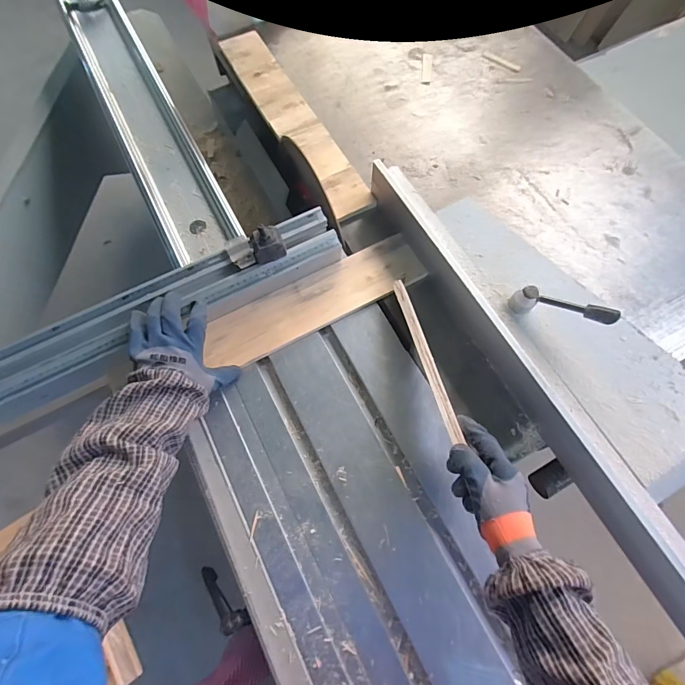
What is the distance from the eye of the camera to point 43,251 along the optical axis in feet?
3.739

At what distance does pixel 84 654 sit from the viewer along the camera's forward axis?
0.258 m

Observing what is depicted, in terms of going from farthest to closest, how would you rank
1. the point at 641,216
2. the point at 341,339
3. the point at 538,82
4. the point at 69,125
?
the point at 69,125 > the point at 538,82 > the point at 641,216 > the point at 341,339

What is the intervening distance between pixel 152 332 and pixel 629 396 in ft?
2.093

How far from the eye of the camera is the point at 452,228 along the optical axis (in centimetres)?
59.8

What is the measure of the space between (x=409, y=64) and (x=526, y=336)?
0.660 metres

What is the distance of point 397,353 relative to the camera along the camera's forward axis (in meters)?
0.578

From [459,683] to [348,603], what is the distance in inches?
6.05

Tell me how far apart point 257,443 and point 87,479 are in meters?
0.221

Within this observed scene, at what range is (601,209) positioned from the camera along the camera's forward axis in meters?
0.658

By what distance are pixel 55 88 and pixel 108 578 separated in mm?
1528

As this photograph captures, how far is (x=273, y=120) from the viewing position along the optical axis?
742 mm

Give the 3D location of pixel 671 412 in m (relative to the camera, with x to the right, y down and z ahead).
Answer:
(0.428, 0.091, 0.489)

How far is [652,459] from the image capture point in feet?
1.551

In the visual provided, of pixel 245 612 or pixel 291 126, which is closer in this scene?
pixel 245 612

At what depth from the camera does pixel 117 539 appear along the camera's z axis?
318mm

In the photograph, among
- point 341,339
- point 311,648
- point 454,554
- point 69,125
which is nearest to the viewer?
point 311,648

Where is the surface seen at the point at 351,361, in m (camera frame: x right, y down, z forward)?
(0.014, 0.029, 0.576)

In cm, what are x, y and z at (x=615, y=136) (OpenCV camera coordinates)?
(52.5, -39.5, 72.3)

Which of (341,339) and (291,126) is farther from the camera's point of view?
(291,126)

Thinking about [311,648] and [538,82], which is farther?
[538,82]

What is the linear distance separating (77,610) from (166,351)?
0.280m

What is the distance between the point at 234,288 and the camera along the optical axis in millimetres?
559
